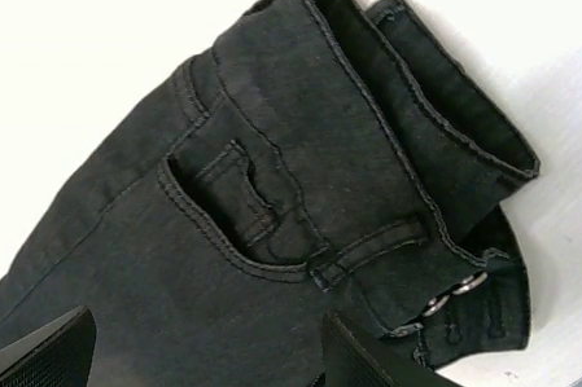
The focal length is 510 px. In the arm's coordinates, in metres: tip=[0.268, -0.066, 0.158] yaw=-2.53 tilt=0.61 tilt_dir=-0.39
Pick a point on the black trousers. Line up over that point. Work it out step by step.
Black trousers: pixel (320, 163)
Spot straight below the gripper: (294, 217)
Offset right in the image ≈ 0.010 m
Offset up in the image ≈ 0.026 m
Image right, in the arm's axes = (cos(yaw), sin(yaw)) = (cos(-2.53), sin(-2.53)) = (-0.819, -0.574)
Image up, in the arm's axes = (-sin(yaw), cos(yaw)) = (0.574, -0.819)
Move = offset right * image right + offset up * image up = 0.010 * (-0.819, -0.574) + 0.026 * (0.574, -0.819) = (0.007, -0.027) m
New position = tip + move = (0.268, -0.066) + (0.007, -0.027) = (0.275, -0.093) m
Length of the move = sqrt(0.007^2 + (-0.027)^2) = 0.028 m
Lined up already (within 0.02 m)? 0.028 >= 0.02, so no
